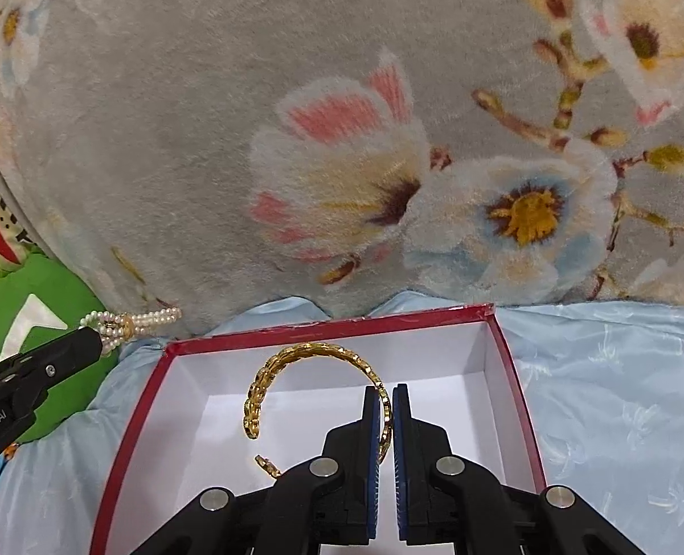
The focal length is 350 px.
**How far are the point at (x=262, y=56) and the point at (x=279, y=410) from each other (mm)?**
roughly 329 mm

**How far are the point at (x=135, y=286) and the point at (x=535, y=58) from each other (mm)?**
roughly 527 mm

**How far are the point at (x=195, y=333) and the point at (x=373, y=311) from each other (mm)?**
roughly 275 mm

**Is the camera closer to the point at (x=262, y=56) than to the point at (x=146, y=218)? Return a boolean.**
true

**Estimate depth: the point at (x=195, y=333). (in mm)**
roughly 494 mm

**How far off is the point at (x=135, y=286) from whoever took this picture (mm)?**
roughly 446 mm

